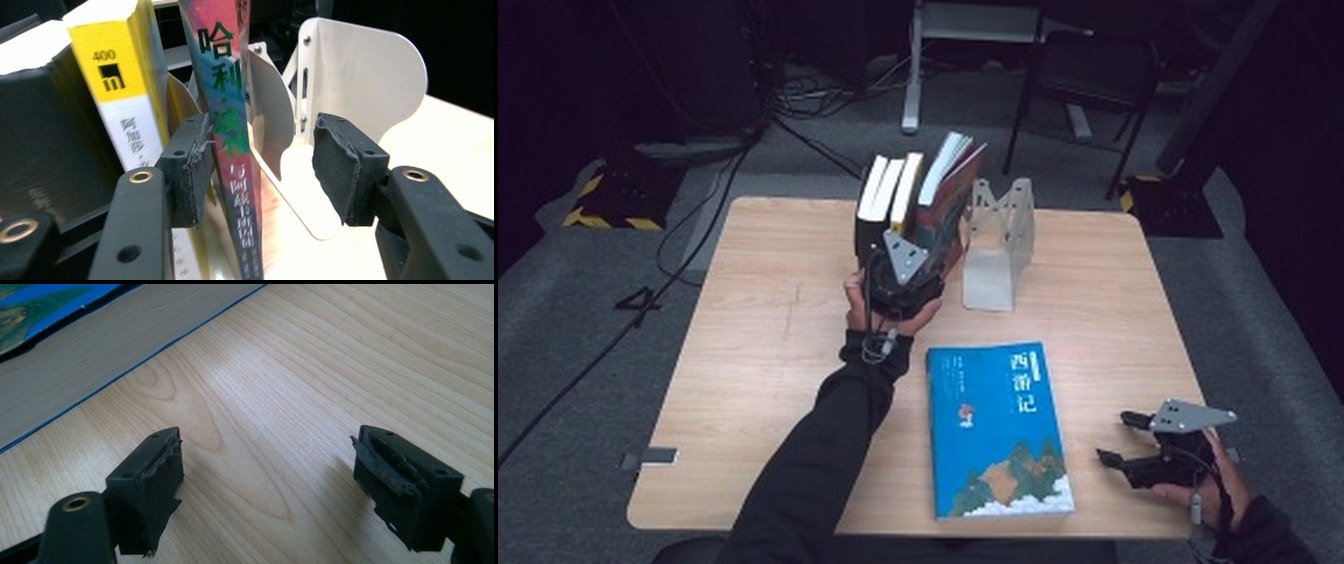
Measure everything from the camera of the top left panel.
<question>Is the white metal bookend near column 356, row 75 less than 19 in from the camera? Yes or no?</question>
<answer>yes</answer>
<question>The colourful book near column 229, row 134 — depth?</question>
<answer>10.1 cm</answer>
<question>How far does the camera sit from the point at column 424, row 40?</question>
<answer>104.0 cm</answer>
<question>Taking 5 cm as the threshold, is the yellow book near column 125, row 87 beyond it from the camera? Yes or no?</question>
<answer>yes</answer>
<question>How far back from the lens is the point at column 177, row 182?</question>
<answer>7.8 cm</answer>
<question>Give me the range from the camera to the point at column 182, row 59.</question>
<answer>187.0 cm</answer>
